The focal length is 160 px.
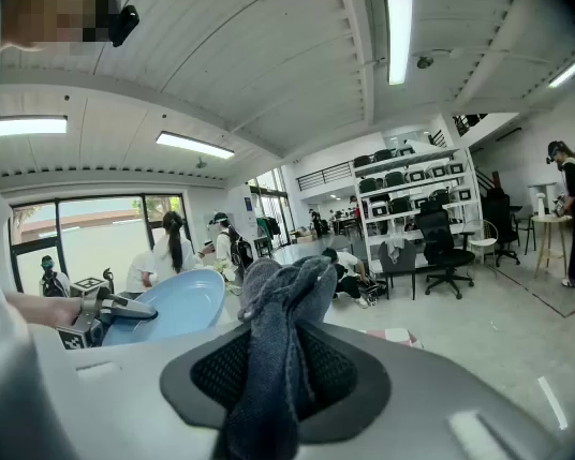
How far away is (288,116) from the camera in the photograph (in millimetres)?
2277

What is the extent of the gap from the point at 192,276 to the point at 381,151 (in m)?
2.972

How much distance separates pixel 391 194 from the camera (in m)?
2.393

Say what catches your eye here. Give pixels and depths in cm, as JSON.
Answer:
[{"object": "cloth", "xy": [280, 325], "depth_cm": 8.8}]

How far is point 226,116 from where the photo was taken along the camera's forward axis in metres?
1.953

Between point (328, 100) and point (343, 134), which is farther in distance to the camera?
point (343, 134)

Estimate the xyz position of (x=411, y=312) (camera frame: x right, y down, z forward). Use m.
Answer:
(1.303, 0.833, 1.347)

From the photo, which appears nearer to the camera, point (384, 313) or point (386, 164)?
point (384, 313)

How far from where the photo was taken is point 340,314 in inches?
68.29

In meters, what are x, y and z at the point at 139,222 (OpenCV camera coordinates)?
(-2.831, -0.192, 2.458)

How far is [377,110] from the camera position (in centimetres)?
226.6

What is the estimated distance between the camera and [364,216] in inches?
93.57

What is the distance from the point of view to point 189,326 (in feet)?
0.656

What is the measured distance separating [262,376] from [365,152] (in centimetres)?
558.1

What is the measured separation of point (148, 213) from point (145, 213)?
0.076 meters

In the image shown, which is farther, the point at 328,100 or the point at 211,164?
the point at 211,164

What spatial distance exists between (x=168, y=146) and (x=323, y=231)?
4.525 meters

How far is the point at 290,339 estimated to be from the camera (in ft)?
0.277
